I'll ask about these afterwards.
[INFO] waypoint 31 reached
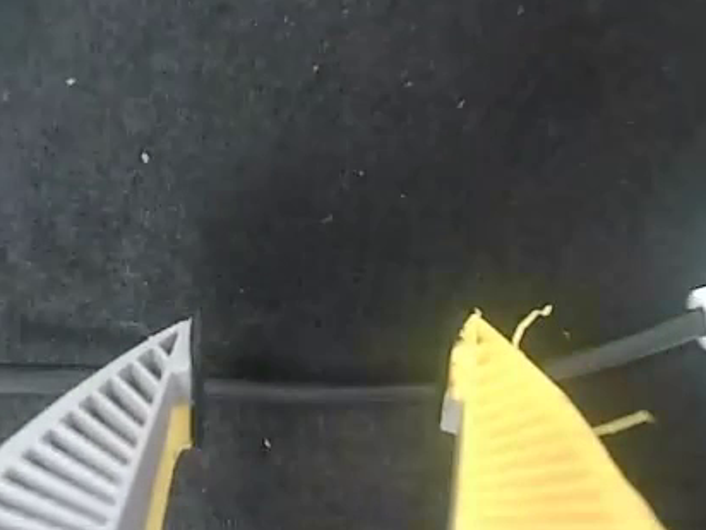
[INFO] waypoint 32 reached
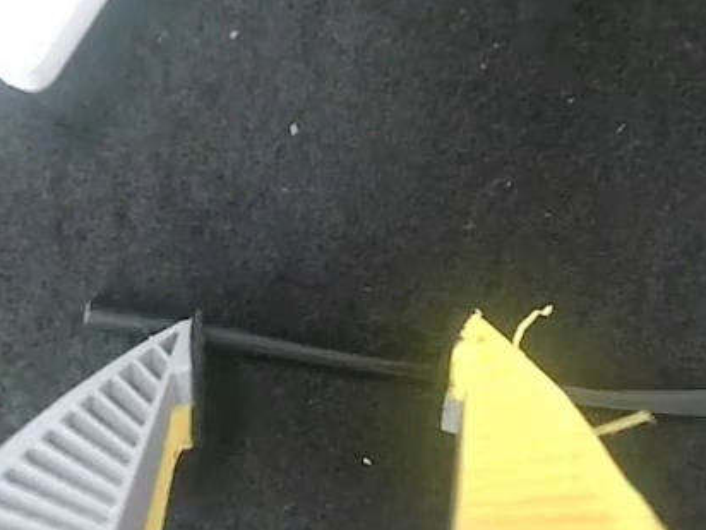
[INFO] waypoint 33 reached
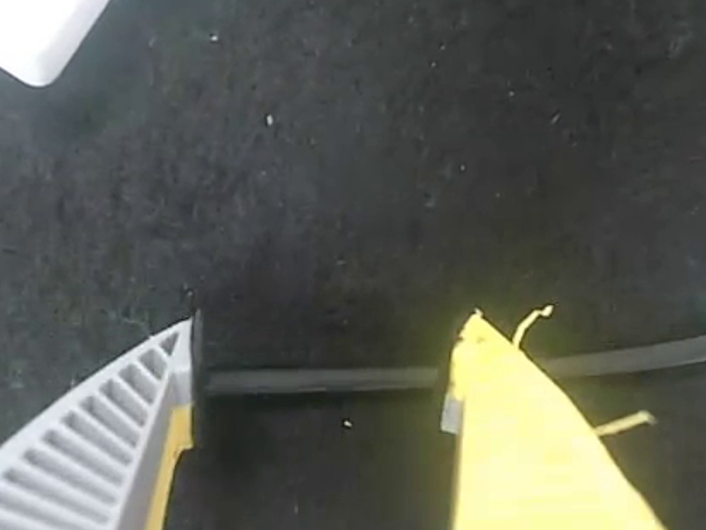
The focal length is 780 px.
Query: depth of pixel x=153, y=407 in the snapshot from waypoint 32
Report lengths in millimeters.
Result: The camera is 103 mm from pixel x=153, y=407 in the snapshot from waypoint 32.
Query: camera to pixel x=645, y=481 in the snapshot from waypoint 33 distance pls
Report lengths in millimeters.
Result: Approximately 159 mm.
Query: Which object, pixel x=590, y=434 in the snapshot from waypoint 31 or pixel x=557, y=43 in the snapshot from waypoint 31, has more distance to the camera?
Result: Pixel x=557, y=43 in the snapshot from waypoint 31 is the more distant one.
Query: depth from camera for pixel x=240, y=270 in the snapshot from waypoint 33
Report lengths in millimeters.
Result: The camera is 141 mm from pixel x=240, y=270 in the snapshot from waypoint 33.
